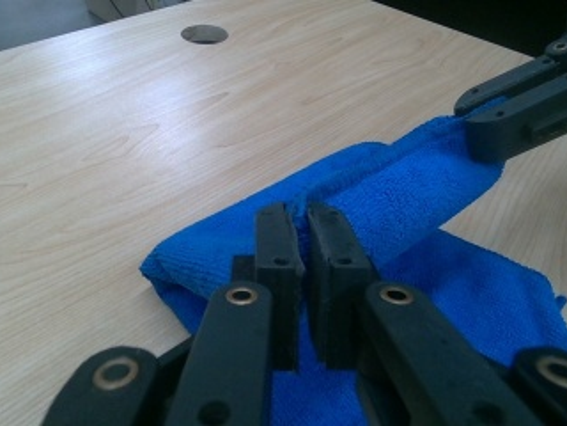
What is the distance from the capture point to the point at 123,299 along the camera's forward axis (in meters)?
0.18

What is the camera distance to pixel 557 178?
0.29 m

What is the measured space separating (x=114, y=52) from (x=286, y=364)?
1.205 ft

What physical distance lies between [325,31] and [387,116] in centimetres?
17.2

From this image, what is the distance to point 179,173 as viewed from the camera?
251mm

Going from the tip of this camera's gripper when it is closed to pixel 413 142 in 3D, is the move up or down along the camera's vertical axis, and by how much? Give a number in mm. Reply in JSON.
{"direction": "up", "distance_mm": 36}

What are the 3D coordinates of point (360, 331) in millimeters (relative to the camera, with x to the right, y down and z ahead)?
(14, 22, 74)

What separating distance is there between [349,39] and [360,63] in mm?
54

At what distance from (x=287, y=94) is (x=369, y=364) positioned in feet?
0.96

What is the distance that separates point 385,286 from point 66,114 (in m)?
0.29

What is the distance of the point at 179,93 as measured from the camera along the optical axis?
1.038 ft

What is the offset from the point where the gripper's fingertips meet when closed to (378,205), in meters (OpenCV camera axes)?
(0.028, -0.010, 0.012)

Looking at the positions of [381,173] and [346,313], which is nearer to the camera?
[346,313]

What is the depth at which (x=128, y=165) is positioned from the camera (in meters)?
0.25

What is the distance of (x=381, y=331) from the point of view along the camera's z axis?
2.43 inches

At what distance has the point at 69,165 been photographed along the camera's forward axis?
244 mm

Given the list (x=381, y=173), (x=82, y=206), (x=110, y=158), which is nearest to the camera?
(x=381, y=173)

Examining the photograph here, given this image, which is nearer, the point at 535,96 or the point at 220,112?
the point at 535,96

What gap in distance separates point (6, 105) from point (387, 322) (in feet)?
1.09

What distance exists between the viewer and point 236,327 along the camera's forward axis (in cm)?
6.1

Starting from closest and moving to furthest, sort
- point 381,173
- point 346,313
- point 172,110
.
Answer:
point 346,313, point 381,173, point 172,110

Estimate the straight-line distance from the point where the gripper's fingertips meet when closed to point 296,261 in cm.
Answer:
3.3

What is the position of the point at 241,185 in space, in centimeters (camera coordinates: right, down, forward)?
(-2.8, -1.8, 25.0)

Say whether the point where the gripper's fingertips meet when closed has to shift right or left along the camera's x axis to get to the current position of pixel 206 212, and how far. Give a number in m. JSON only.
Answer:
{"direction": "left", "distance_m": 0.049}

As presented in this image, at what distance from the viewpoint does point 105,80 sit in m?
0.32

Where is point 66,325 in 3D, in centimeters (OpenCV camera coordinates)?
(-10.1, 5.3, 17.2)

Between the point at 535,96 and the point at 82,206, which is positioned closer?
the point at 535,96
